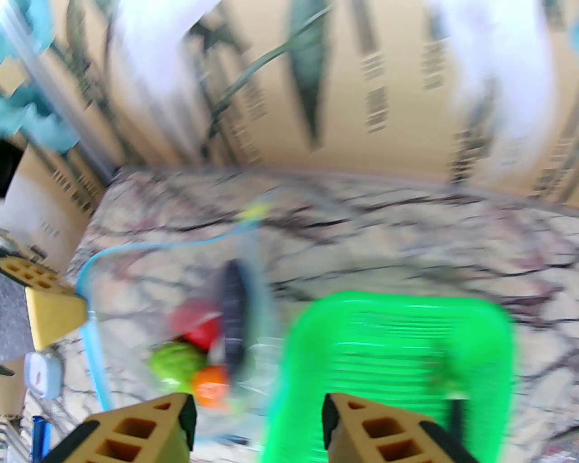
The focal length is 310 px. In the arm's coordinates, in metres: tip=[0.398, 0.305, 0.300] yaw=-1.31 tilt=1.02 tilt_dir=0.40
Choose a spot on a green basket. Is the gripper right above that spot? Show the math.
Green basket: pixel (371, 346)
Where the gripper would land: (313, 390)
Gap right in the image ≈ 0.076 m
Gap up in the image ≈ 0.050 m
Image right, in the arm's axes = (cos(yaw), sin(yaw)) = (cos(-1.31), sin(-1.31)) = (0.258, -0.966)
Image up, in the arm's axes = (-sin(yaw), cos(yaw)) = (0.966, 0.258)
Move = gap right × image right + gap up × image up = 0.076 × (0.258, -0.966) + 0.050 × (0.966, 0.258) = (0.068, -0.061) m
Target = tip + move = (0.398, 0.305) + (0.068, -0.061) = (0.466, 0.244) m
Distance to move = √(0.068² + (-0.061)²) = 0.091 m
Lined up (within 0.02 m)? 0.091 ≥ 0.02, so no
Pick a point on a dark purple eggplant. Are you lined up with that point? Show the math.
Dark purple eggplant: pixel (234, 320)
Where the gripper would land: (313, 390)
Gap right in the image ≈ -0.068 m
Gap up in the image ≈ 0.069 m
Image right, in the arm's axes = (cos(yaw), sin(yaw)) = (cos(-1.31), sin(-1.31)) = (0.258, -0.966)
Image up, in the arm's axes = (-sin(yaw), cos(yaw)) = (0.966, 0.258)
Move = gap right × image right + gap up × image up = -0.068 × (0.258, -0.966) + 0.069 × (0.966, 0.258) = (0.049, 0.083) m
Target = tip + move = (0.398, 0.305) + (0.049, 0.083) = (0.447, 0.388) m
Distance to move = √(0.049² + 0.083²) = 0.096 m
Lined up (within 0.02 m)? 0.096 ≥ 0.02, so no
